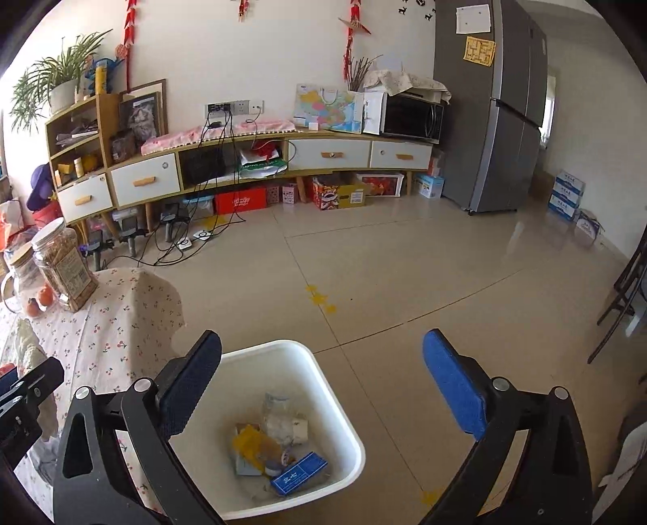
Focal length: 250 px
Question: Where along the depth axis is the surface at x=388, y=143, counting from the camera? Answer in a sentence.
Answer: The camera is separated from the surface at x=388, y=143 by 130.3 centimetres.

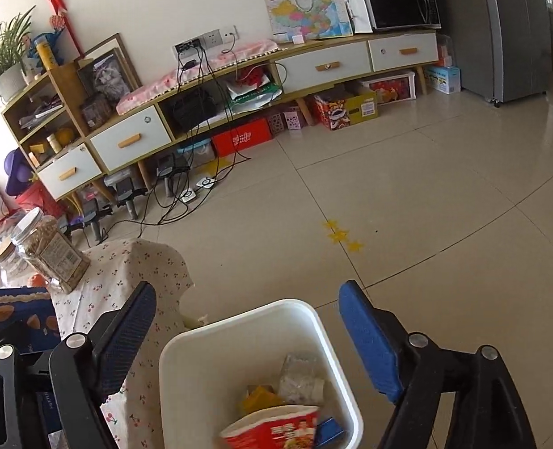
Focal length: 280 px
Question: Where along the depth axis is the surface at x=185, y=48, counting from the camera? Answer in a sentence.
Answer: The camera is separated from the surface at x=185, y=48 by 109.2 centimetres.

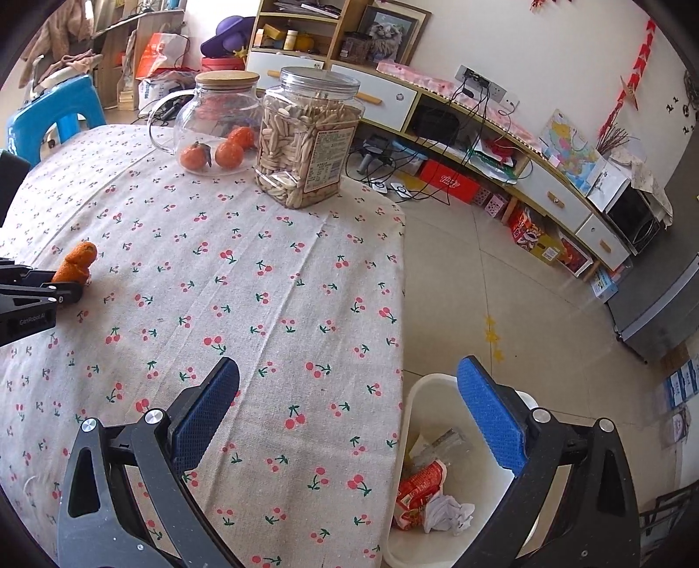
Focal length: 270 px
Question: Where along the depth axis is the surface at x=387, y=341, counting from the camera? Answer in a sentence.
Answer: The camera is separated from the surface at x=387, y=341 by 23.0 centimetres.

